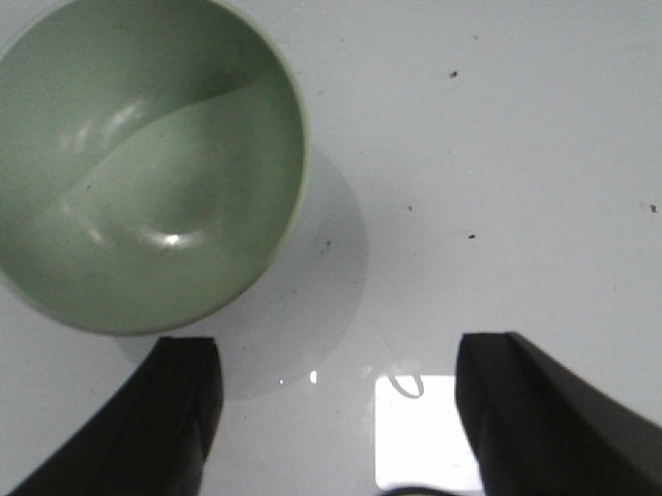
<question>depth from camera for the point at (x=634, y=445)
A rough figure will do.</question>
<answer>3 in</answer>
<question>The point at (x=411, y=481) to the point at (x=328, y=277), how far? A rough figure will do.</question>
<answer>4 in</answer>
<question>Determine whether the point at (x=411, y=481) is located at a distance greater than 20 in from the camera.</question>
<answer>No</answer>
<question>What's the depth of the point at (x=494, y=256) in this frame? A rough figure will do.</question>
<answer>10 in</answer>
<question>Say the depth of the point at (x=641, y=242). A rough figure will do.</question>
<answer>10 in</answer>
